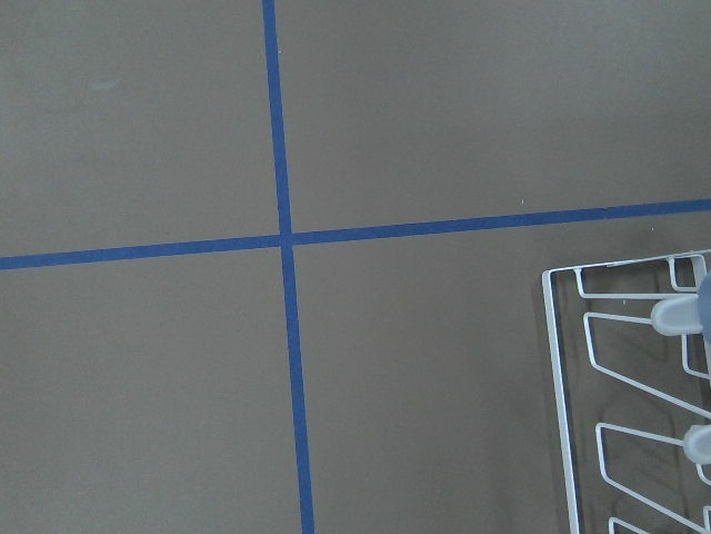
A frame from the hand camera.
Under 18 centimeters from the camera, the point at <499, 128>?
nope
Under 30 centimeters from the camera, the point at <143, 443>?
nope
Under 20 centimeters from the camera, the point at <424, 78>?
nope
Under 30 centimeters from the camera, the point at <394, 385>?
nope
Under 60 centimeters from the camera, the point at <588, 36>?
yep
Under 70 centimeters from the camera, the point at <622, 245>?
yep
